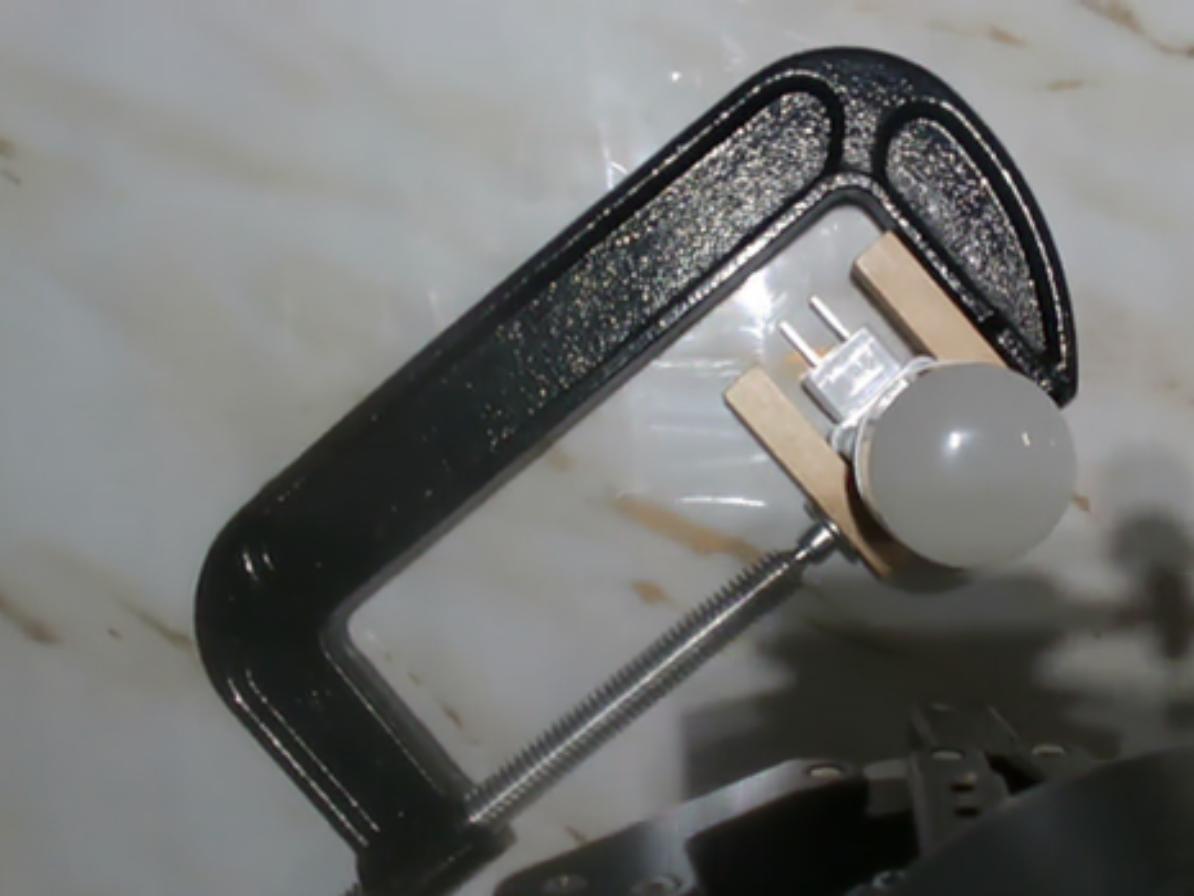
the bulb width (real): 47 millimetres
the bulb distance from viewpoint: 265 millimetres
